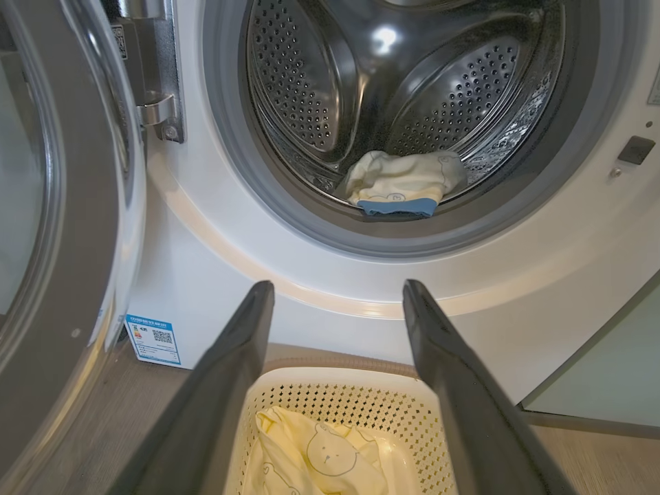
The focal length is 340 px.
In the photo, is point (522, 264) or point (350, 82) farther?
point (350, 82)

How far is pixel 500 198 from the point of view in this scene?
13.13 inches

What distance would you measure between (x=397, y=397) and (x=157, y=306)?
0.350 metres

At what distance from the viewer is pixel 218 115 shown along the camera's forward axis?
0.967 feet

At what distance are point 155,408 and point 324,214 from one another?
407 millimetres

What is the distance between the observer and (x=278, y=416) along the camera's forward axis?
1.530 feet

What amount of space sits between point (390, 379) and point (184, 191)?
1.163 ft

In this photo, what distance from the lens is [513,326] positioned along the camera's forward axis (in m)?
0.397

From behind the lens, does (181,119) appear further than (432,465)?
No

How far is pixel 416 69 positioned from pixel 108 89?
0.560 meters

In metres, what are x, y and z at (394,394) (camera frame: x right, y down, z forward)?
(0.092, 0.209, 0.481)

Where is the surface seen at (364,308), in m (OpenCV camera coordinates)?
(0.043, 0.075, 0.417)

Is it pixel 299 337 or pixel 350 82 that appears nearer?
pixel 299 337

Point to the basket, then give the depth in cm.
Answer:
[340,403], 49.8 cm

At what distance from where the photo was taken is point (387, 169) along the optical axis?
1.439ft

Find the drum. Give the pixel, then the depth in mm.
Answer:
(312, 89), 610 mm

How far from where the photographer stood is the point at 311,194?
1.320 feet

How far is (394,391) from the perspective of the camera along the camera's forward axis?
1.567 feet

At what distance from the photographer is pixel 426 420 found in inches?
18.68
